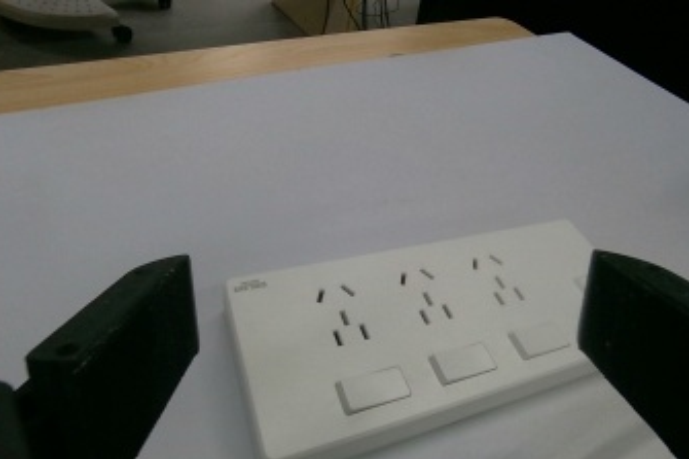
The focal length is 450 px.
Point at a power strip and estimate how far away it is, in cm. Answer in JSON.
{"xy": [393, 340], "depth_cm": 20.1}
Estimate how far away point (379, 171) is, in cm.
32.0
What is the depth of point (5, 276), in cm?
21.9
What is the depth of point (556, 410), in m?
0.22
